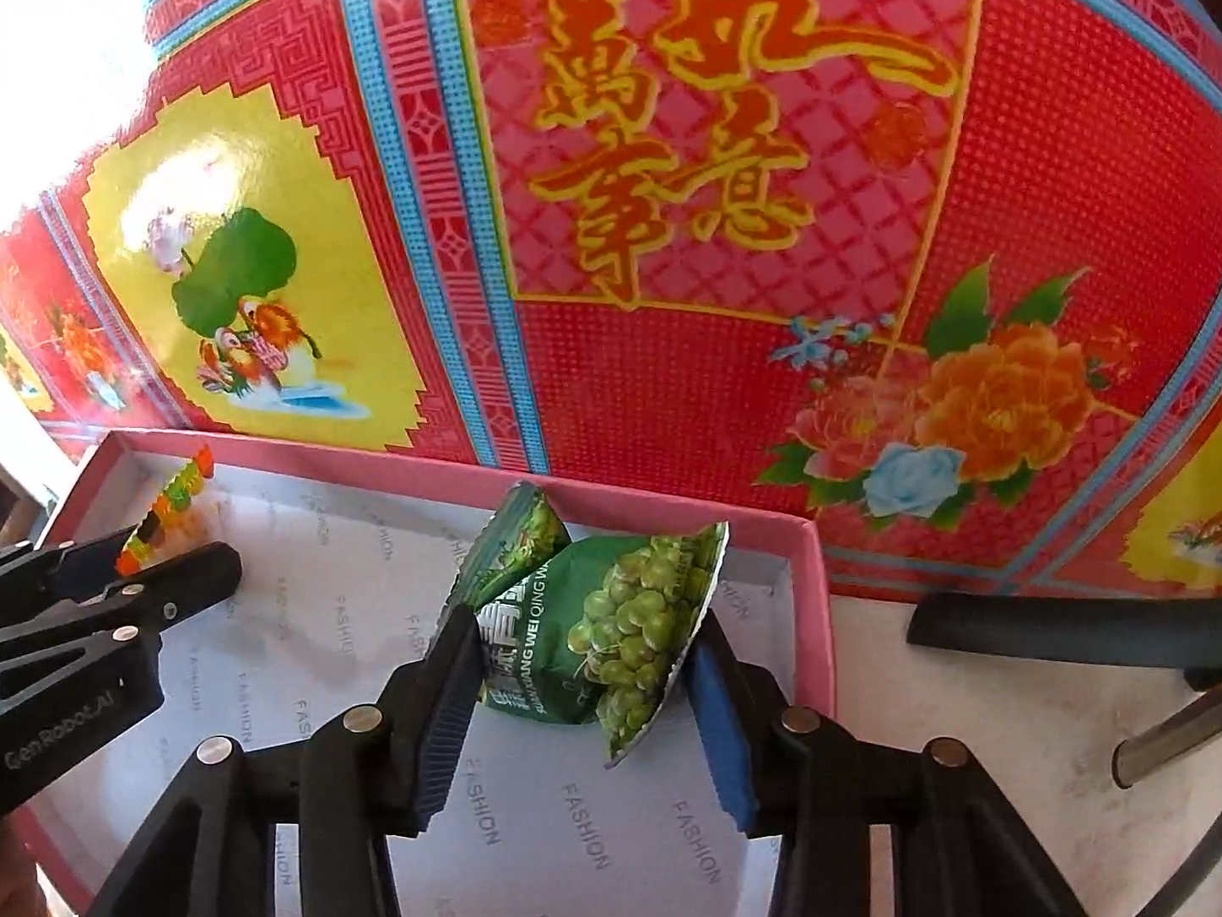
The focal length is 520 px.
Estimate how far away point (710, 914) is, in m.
0.086
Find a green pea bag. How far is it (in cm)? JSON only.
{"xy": [590, 635], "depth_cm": 10.0}
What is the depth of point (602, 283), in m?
0.079
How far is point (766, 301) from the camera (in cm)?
7.4
